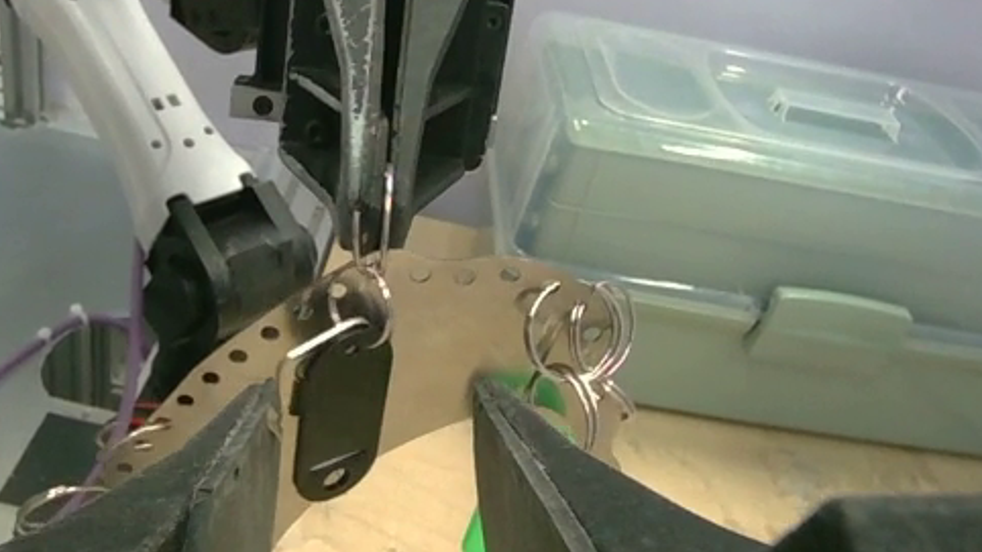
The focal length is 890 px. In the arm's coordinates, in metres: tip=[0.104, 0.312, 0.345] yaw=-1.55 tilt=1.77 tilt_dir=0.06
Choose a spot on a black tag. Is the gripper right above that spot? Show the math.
Black tag: at (341, 412)
Spot straight below the gripper: below the picture
Gap right in the picture ≈ -0.002 m
Gap up in the picture ≈ 0.023 m
Picture right, in the arm's axes = (cos(yaw), sin(yaw)) = (cos(-1.55), sin(-1.55)) = (0.021, -1.000)
Picture up, in the arm's axes = (-sin(yaw), cos(yaw)) = (1.000, 0.021)
Move = gap right * picture right + gap up * picture up = -0.002 * (0.021, -1.000) + 0.023 * (1.000, 0.021) = (0.023, 0.002) m
Goal = tip + move = (0.104, 0.312) + (0.023, 0.002) = (0.127, 0.314) m
Length of the move = sqrt(0.023^2 + 0.002^2) = 0.023 m
Lined up (within 0.02 m)? 0.023 >= 0.02, so no
